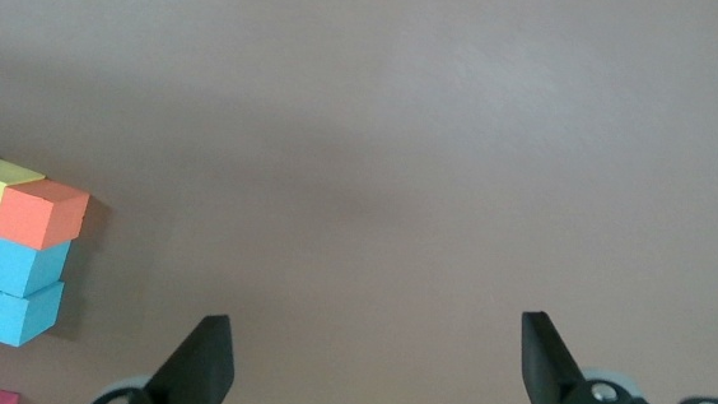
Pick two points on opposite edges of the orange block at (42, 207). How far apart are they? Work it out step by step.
Actual size ≈ 8.0 cm
Edge pixels: (29, 247), (51, 181)
Size in the image = √((51 − 29)² + (247 − 181)²) = 70 px
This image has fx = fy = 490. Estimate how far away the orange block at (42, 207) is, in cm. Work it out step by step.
Distance from the camera = focal length × actual size ÷ size in the image = 490 × 8.0 ÷ 70 = 56.0 cm
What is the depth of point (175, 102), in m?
0.603
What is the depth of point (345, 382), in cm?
62.4
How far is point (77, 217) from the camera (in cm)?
60.3
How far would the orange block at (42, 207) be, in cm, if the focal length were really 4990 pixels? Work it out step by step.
Distance from the camera = focal length × actual size ÷ size in the image = 4990 × 8.0 ÷ 70 = 570.3 cm
